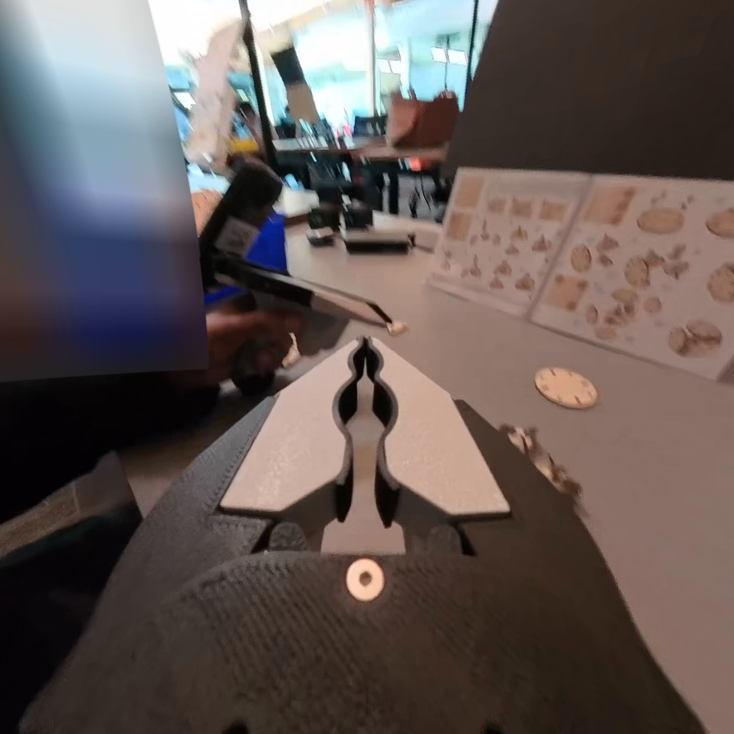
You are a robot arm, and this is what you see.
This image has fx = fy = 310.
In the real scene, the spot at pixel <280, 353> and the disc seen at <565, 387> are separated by 278 millimetres, point to point.
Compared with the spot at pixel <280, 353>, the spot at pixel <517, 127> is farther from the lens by 116 millimetres.
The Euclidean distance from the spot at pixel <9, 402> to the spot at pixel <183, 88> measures 6112 millimetres.
